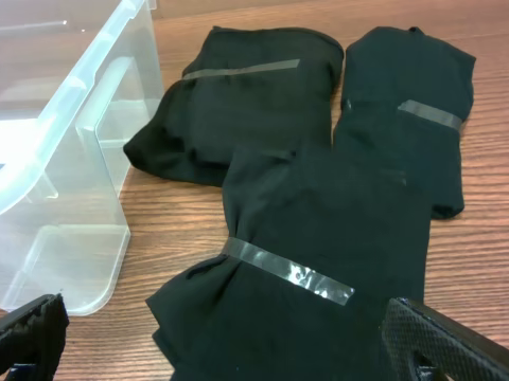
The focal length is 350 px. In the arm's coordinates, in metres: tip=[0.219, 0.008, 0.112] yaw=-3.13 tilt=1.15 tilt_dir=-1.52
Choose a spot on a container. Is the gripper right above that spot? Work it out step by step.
Container: at (29, 100)
Spot straight below the gripper: below the picture
Offset right in the picture ≈ -0.248 m
Offset up in the picture ≈ 0.310 m
Picture right, in the arm's axes = (cos(yaw), sin(yaw)) = (cos(-3.13), sin(-3.13)) = (-1.000, -0.012)
Picture up, in the arm's axes = (-sin(yaw), cos(yaw)) = (0.012, -1.000)
Move = offset right × picture right + offset up × picture up = -0.248 × (-1.000, -0.012) + 0.310 × (0.012, -1.000) = (0.252, -0.307) m
New position = tip + move = (0.219, 0.008) + (0.252, -0.307) = (0.471, -0.299) m
Distance to move = √(0.252² + (-0.307)²) = 0.397 m
Lined up (within 0.02 m)? 0.397 ≥ 0.02, so no
